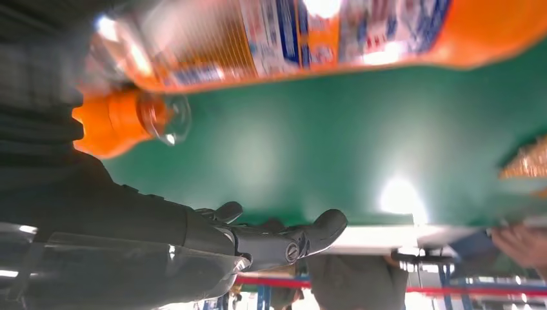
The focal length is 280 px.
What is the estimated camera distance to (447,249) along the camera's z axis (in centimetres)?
95.8

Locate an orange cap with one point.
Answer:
(122, 122)

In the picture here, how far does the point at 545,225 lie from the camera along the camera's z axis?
60.2 cm

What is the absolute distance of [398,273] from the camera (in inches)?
57.11

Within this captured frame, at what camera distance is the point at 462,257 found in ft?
2.861
